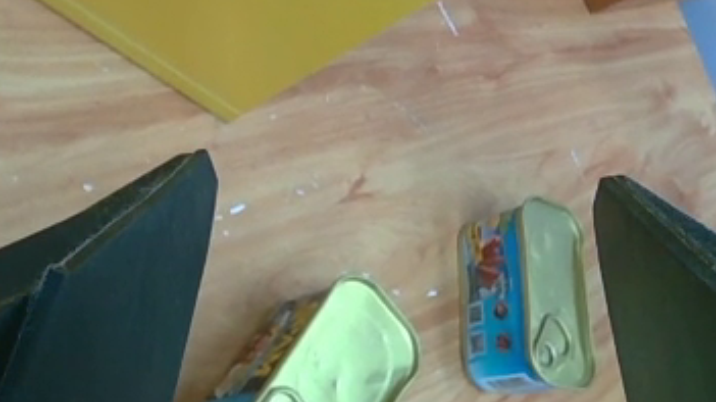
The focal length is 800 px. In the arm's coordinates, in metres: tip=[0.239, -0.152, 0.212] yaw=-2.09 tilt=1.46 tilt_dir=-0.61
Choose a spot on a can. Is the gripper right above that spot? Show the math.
Can: at (527, 339)
Going straight down, the gripper lands at: (21, 357)
Error right in the picture ≈ 0.226 m
Error up in the picture ≈ 0.040 m
Picture right, in the arm's axes = (cos(yaw), sin(yaw)) = (cos(-2.09), sin(-2.09)) = (-0.496, -0.868)
Picture up, in the arm's axes = (-sin(yaw), cos(yaw)) = (0.868, -0.496)
Move = error right · picture right + error up · picture up = 0.226 · (-0.496, -0.868) + 0.040 · (0.868, -0.496) = (-0.077, -0.216) m
Goal = tip + move = (0.239, -0.152) + (-0.077, -0.216) = (0.162, -0.368) m
Length of the move = √((-0.077)² + (-0.216)²) = 0.229 m
Lined up (within 0.02 m)? 0.229 ≥ 0.02, so no
